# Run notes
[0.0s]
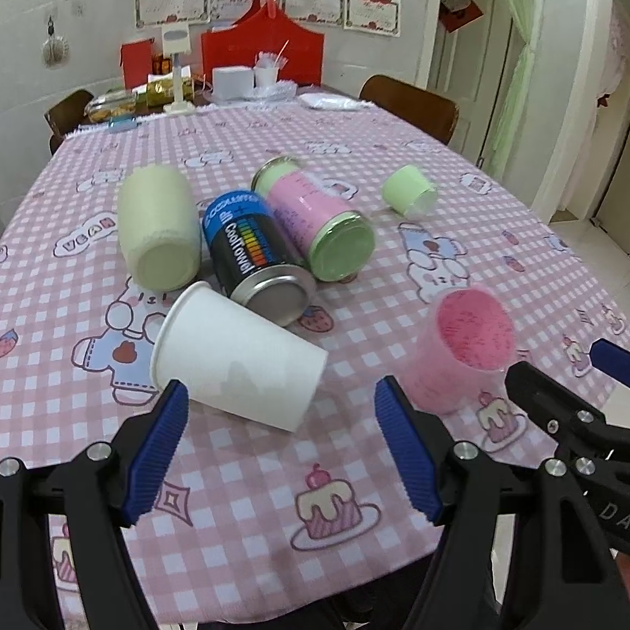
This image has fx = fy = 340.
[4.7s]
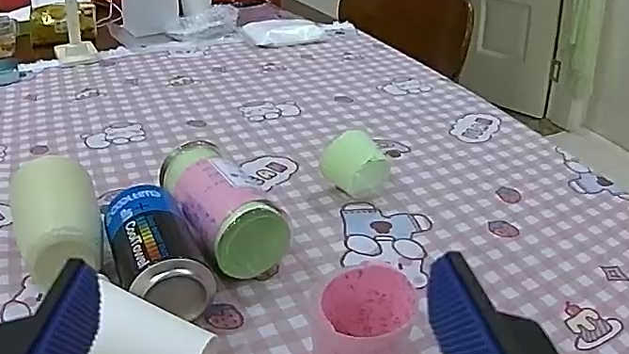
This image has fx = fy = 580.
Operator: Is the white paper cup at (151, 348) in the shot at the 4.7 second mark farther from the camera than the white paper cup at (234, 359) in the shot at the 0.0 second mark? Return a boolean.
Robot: true
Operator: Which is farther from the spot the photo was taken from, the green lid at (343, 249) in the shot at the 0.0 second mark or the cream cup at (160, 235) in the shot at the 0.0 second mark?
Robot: the green lid
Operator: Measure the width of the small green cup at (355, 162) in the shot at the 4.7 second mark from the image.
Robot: 0.069 meters
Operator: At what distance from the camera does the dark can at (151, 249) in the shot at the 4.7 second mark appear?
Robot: 0.390 meters
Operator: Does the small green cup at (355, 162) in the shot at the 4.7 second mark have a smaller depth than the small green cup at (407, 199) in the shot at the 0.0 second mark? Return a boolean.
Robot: false
